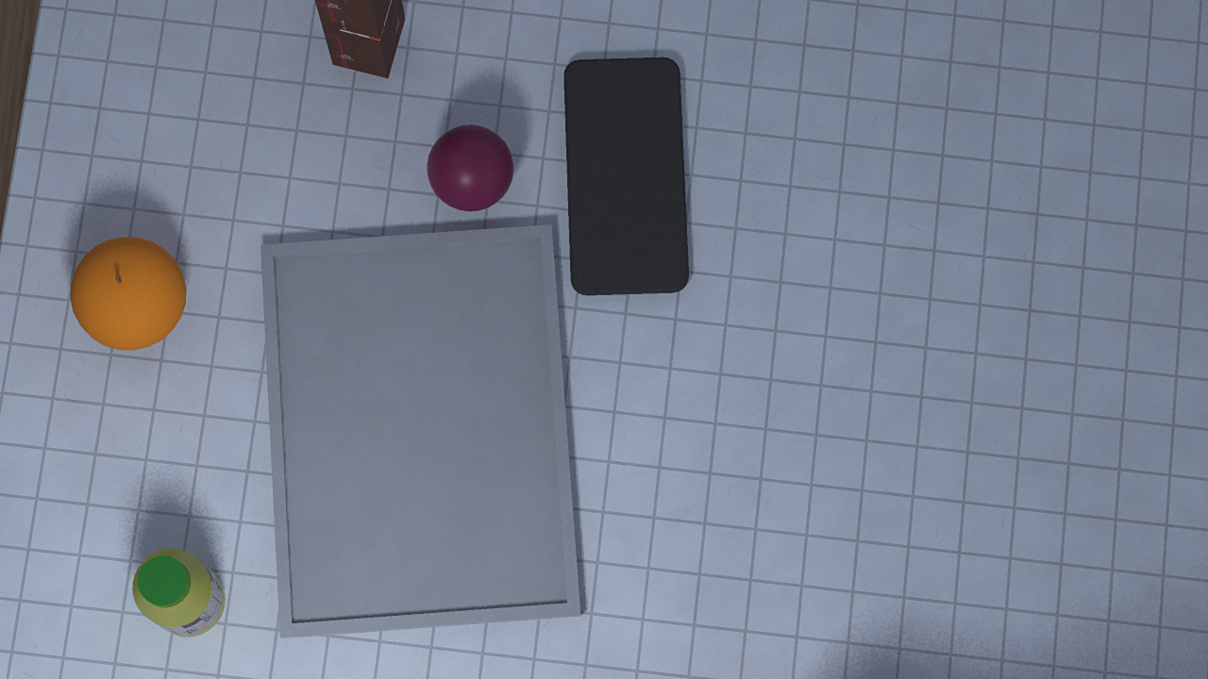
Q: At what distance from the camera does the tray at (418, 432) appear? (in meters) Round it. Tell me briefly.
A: 1.6 m from the camera.
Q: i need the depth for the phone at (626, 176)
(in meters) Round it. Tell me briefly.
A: 1.7 m, roughly.
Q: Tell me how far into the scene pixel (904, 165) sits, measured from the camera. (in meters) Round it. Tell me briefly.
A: 1.7 m from the camera.
